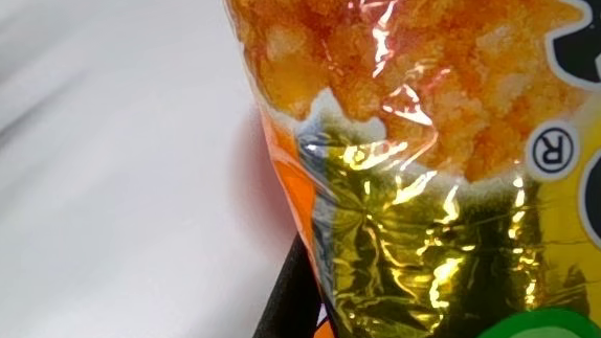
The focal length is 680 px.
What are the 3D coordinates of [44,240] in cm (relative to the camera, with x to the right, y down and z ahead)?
(-19.2, 5.4, 54.3)

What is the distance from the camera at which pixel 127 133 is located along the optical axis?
1.874 feet

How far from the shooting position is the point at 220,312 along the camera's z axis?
472 millimetres

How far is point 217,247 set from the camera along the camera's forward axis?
49.6 cm

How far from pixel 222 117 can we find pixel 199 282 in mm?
136

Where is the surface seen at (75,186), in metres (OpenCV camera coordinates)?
(-0.174, 0.014, 0.559)

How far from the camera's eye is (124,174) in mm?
552

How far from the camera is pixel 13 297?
52.6cm

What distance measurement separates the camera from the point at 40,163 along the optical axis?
0.581 m

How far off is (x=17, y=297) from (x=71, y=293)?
0.144ft

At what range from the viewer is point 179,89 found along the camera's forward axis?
577 millimetres

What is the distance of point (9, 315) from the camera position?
0.520 meters

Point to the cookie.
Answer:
[468, 85]
